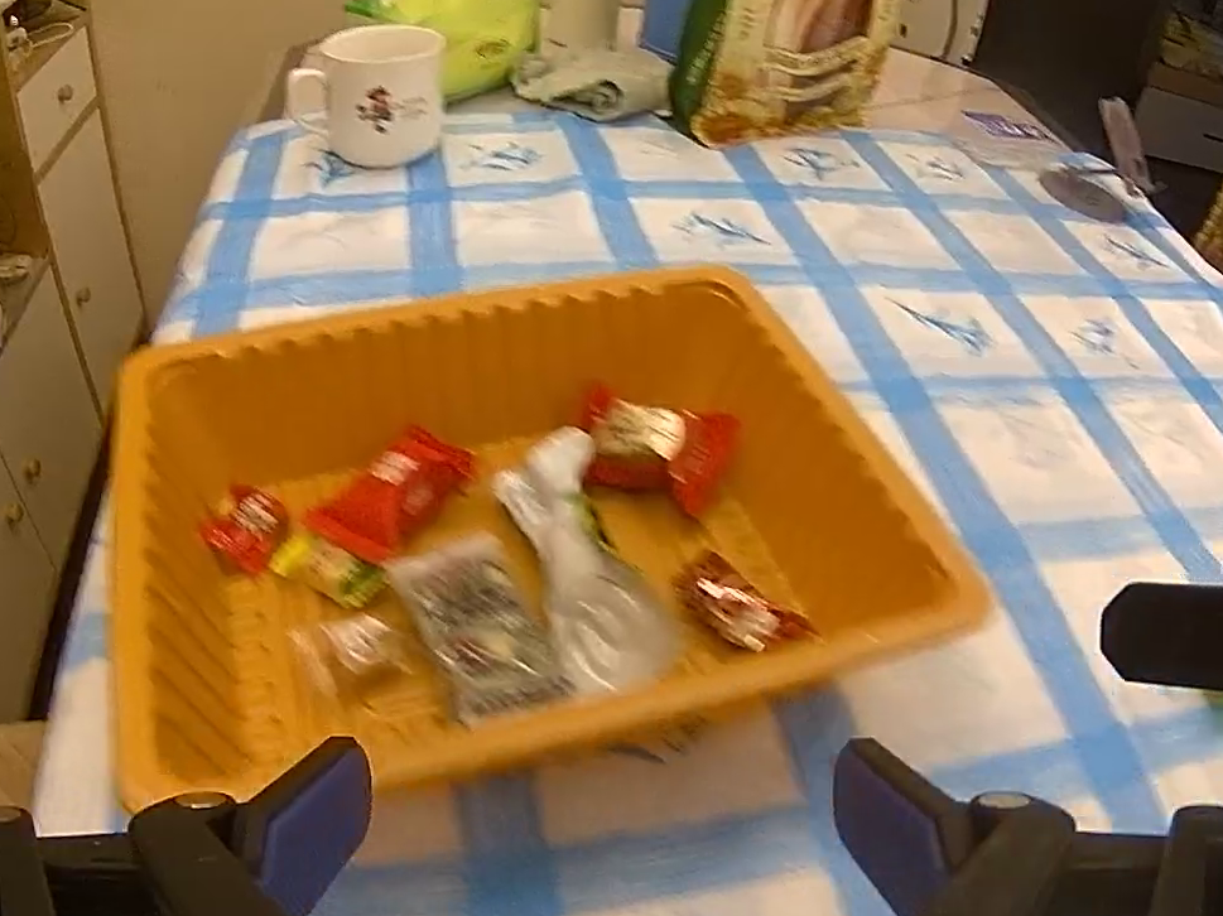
To keep the mug in view, which half of the photo should you cover, the right or left?

Right.

Which item needs only a narrow doorway for the arm to carry it through, the mug or the orange tray at (819,520)?

The mug.

Should a claim that the mug takes up less space than the orange tray at (819,520) be corrected?

No.

Does a leftward nudge carry the mug toward the centre or away from the centre of the image?

Away from the centre.

